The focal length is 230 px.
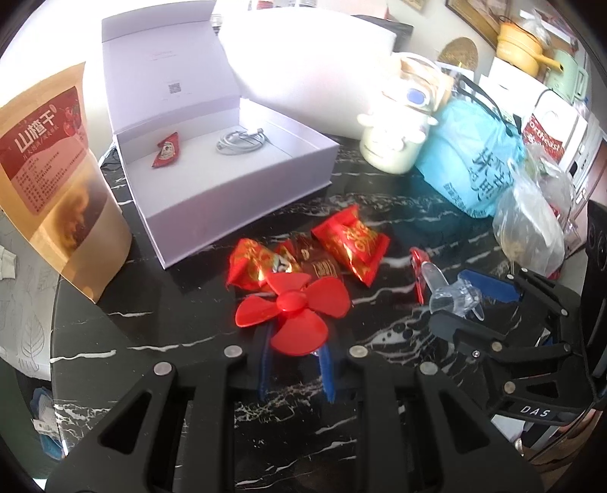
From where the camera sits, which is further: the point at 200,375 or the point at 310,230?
the point at 310,230

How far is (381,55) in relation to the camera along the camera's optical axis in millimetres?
297

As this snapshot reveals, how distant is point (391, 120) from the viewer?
26.4 cm

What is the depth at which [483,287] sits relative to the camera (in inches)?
5.46

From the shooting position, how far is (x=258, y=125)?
1.111ft

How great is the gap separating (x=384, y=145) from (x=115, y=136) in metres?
0.377

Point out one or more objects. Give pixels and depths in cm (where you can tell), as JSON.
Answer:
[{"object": "open white box", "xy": [227, 182], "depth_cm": 17.7}, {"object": "clear bag", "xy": [531, 227]}, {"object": "clear propeller", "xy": [451, 291]}, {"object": "coiled white cable", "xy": [240, 142]}, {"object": "small red packet", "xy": [165, 149], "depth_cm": 28.3}, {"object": "brown snack pouch", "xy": [56, 171]}]

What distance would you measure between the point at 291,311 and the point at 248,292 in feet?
0.300

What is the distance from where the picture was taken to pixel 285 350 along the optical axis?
0.283ft

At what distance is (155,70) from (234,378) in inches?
16.58

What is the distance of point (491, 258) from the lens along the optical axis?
25.8 cm

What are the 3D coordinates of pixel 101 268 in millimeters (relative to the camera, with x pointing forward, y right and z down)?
(148, -167, 22)

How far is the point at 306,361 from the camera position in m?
0.153

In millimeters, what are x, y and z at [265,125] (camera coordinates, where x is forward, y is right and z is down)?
(328, -47, -183)

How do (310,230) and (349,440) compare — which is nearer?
(349,440)

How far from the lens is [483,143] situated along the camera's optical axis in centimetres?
22.7

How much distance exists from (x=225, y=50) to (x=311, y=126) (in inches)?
9.04
